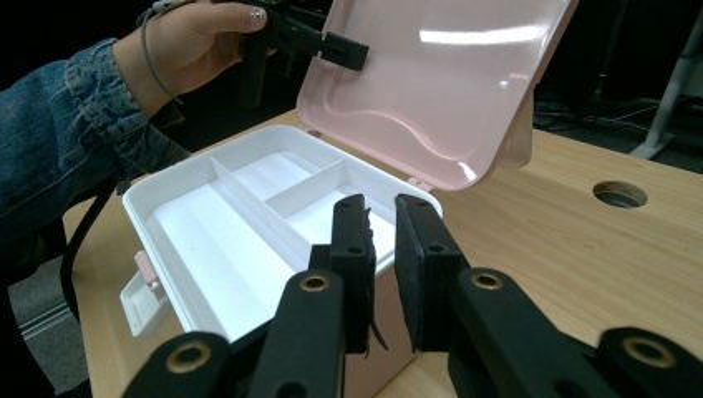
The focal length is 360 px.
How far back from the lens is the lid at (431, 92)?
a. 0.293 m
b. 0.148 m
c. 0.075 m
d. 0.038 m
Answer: a
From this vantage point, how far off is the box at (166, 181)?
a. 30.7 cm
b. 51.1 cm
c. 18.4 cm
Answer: a
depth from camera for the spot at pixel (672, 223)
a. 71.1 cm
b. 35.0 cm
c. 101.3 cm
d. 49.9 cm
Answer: b
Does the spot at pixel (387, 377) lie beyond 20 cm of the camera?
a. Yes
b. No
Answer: a
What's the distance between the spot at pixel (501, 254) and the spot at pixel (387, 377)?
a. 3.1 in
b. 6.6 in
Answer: b
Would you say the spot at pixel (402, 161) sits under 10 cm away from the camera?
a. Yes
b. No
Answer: b
